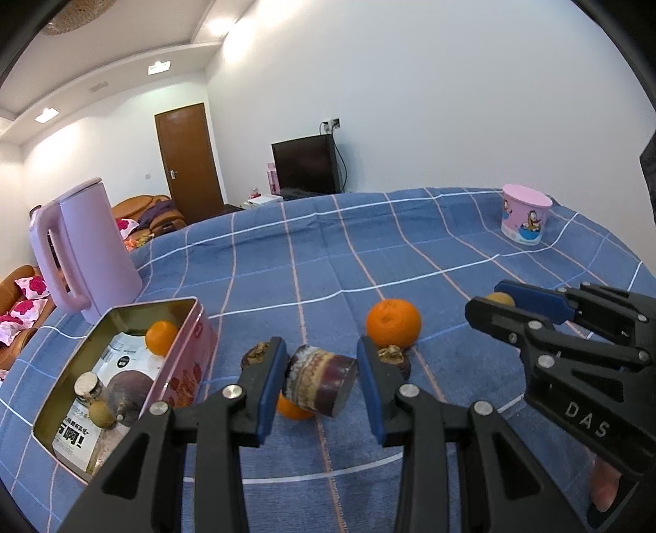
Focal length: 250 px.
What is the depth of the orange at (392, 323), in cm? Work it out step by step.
Real size: about 4.5 cm
Edge pixels: (365, 323), (421, 324)
Size in the image = sqrt((421 - 365)^2 + (324 - 323)^2) = 56 px
Depth = focal length * real size / size in the image = 250 * 4.5 / 56 = 20.1 cm
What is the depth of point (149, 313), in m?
0.231
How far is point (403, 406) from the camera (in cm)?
7.1
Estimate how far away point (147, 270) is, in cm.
38.5
